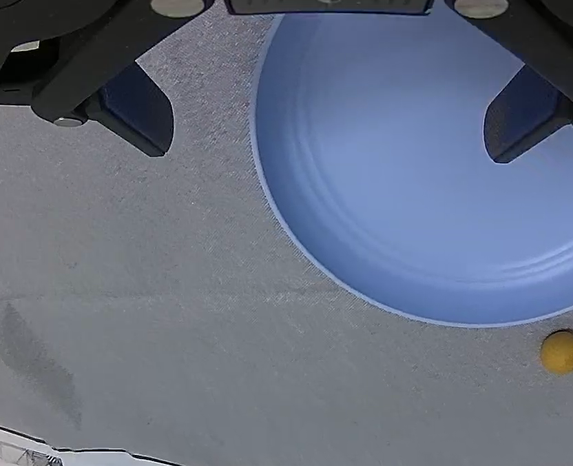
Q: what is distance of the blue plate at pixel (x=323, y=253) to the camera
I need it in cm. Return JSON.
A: {"result_cm": 24.8}
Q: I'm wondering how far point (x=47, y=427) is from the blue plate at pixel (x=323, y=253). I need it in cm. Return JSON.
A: {"result_cm": 36.9}
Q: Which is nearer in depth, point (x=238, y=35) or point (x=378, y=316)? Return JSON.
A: {"result": "point (x=238, y=35)"}
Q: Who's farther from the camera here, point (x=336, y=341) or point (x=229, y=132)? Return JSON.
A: {"result": "point (x=336, y=341)"}
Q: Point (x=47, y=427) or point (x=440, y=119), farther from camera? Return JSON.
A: {"result": "point (x=47, y=427)"}
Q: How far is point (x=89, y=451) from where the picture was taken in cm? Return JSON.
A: {"result_cm": 47.0}
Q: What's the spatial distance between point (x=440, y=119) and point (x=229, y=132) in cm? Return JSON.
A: {"result_cm": 9.9}
